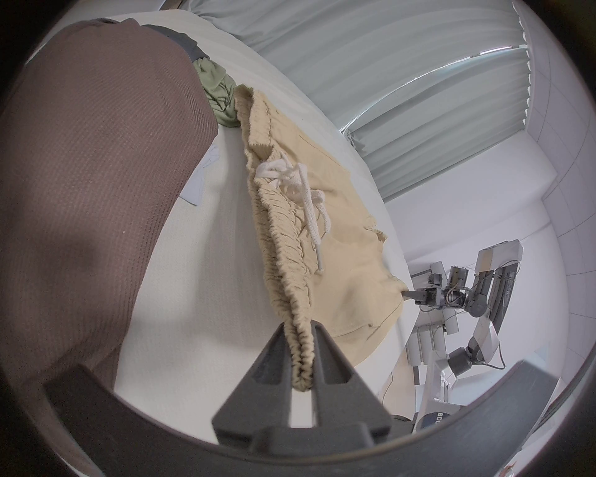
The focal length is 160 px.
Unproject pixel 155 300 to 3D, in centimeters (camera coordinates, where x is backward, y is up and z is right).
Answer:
(-7.8, -4.0, -9.1)

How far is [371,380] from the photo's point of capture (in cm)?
21.5

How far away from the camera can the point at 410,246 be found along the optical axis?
188.7cm

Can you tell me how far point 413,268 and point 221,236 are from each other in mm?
2664

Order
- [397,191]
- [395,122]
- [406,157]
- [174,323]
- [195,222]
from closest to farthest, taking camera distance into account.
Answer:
1. [174,323]
2. [195,222]
3. [395,122]
4. [406,157]
5. [397,191]

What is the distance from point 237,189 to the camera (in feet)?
0.53

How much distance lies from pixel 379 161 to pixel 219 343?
194.1 cm

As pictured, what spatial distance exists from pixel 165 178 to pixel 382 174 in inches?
79.80

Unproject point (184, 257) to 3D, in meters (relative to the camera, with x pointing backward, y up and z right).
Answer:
(-0.103, -0.013, -0.083)

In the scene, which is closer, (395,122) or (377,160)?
(395,122)

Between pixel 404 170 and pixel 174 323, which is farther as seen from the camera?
pixel 404 170

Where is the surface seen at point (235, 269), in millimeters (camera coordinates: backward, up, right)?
(-131, -26, -53)

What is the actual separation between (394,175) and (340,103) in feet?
3.62

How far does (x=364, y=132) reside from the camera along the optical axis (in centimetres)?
119.1

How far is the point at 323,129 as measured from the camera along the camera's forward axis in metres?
0.62

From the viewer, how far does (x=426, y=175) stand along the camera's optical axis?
63.81 inches

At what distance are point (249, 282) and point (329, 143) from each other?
0.63 metres

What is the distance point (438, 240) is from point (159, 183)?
2.48 meters

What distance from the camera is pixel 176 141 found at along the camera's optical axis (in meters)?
0.10

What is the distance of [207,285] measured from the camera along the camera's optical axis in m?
0.11

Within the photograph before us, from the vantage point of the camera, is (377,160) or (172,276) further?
(377,160)

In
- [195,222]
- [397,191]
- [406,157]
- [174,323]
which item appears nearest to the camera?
[174,323]

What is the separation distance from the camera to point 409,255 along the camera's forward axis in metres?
1.95
